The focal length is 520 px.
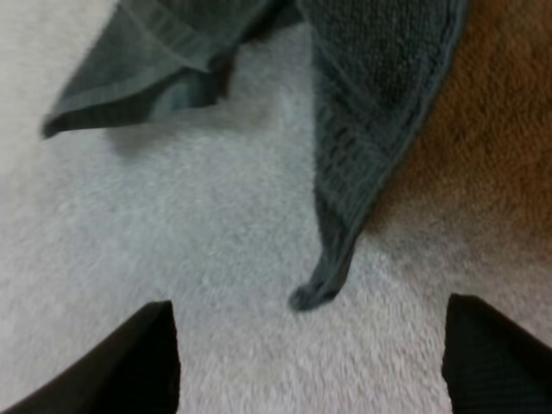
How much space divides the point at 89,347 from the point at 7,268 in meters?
0.10

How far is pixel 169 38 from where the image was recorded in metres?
0.26

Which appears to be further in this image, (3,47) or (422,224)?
(3,47)

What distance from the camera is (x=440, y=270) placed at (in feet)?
0.70

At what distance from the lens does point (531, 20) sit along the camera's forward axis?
19.7cm

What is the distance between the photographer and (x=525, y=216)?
19.8 cm

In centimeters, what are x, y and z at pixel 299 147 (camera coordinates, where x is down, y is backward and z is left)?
(-3.2, -24.7, -0.8)

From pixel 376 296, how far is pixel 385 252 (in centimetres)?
2.0

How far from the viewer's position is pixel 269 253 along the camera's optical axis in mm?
256

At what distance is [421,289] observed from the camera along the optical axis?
21.8cm

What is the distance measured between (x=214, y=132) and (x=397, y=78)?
0.10 meters

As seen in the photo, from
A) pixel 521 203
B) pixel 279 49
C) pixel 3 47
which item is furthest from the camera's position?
pixel 3 47

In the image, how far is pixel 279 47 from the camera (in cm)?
25.3

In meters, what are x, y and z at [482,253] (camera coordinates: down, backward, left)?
(0.015, -0.205, -0.078)

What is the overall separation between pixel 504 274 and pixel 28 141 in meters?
0.31

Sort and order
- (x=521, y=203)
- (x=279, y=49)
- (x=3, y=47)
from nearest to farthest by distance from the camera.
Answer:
(x=521, y=203)
(x=279, y=49)
(x=3, y=47)

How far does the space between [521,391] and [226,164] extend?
0.21m

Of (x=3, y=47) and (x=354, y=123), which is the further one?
(x=3, y=47)

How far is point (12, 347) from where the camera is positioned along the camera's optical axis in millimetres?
367

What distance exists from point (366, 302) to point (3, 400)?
28.9 cm

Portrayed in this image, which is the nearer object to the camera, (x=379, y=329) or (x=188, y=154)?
(x=379, y=329)

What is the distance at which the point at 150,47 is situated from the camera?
0.27 m

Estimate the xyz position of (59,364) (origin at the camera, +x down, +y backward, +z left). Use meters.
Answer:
(0.096, -0.340, 0.143)
